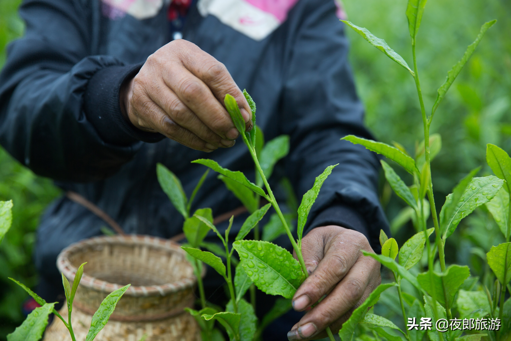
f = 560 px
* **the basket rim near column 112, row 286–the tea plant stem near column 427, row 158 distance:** 405 mm.
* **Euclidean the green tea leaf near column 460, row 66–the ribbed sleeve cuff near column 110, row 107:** 412 mm.
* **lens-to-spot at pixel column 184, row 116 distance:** 571 mm.
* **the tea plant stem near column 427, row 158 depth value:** 523 mm.
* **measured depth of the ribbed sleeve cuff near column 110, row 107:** 701 mm.
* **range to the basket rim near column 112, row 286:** 691 mm.
